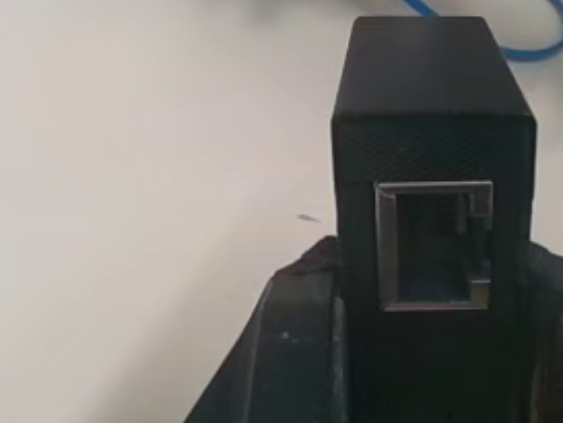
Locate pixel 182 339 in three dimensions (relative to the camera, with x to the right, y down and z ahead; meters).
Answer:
(-0.023, 0.030, 0.196)

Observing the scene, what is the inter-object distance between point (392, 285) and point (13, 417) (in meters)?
0.116

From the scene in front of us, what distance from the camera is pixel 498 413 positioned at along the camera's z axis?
8.2 cm

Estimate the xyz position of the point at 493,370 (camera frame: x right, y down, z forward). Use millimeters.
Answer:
(21, 16, 80)

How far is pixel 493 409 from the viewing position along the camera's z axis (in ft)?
0.268

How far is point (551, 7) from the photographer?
0.471 m

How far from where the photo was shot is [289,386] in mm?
67

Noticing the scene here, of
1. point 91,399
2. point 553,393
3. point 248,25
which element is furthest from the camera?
point 248,25

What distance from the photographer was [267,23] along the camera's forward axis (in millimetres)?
329

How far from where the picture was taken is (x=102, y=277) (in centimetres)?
20.3

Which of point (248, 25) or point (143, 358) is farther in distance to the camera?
point (248, 25)

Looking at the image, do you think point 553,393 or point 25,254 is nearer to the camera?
point 553,393

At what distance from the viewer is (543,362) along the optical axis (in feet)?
0.252

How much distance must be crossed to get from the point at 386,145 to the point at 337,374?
0.88 inches

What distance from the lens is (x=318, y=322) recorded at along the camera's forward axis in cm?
7.5

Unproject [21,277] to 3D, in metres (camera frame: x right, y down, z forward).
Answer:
(-0.060, 0.015, 0.196)

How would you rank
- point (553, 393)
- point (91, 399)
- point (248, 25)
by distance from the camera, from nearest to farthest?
1. point (553, 393)
2. point (91, 399)
3. point (248, 25)

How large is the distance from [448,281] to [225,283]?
0.139 m

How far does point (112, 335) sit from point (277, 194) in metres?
0.076

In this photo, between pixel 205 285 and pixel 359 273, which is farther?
pixel 205 285

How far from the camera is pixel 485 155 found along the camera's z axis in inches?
2.97

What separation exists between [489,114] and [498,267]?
15 mm
